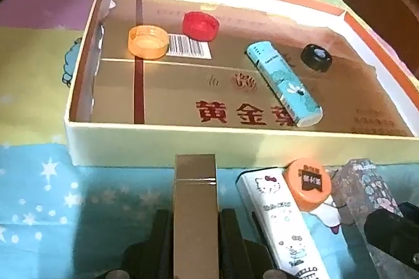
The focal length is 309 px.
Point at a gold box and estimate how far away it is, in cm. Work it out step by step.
Position in the image: (195, 215)
Opposite edges: (172, 221), (218, 220)
Size in the image = sqrt((218 - 172)^2 + (221 - 220)^2) = 46 px
Real size: about 1.8 cm
Depth = focal length * real size / size in the image = 309 * 1.8 / 46 = 12.1 cm
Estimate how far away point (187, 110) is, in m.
0.20
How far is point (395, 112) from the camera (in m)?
0.26
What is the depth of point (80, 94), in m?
0.16
